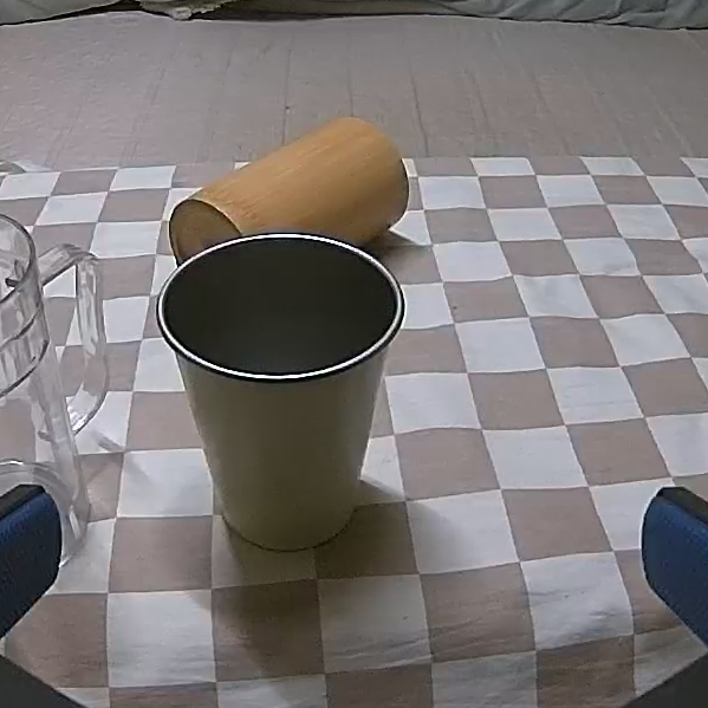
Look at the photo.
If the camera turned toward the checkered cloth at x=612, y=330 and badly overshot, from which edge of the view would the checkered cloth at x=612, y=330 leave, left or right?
left

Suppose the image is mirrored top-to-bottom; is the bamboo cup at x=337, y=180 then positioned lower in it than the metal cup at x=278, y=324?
yes

